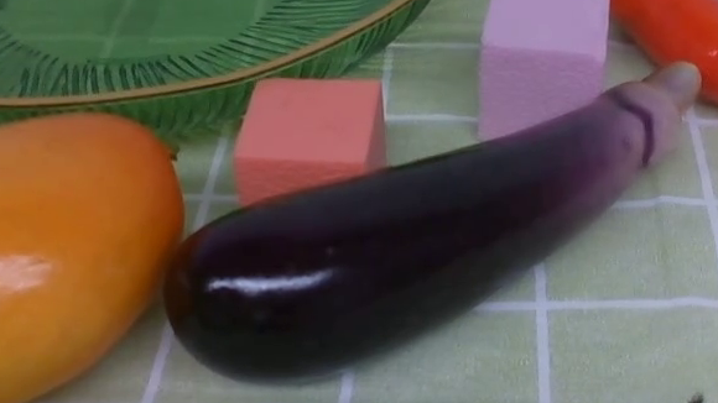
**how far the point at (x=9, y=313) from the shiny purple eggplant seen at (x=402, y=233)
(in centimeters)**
8.7 cm

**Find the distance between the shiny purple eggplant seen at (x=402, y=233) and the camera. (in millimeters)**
255 mm

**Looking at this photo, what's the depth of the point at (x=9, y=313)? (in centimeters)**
23.7 cm

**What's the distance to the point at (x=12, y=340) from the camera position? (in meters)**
0.238 m

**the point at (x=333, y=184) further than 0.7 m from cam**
Nope

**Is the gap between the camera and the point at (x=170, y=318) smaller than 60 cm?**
Yep

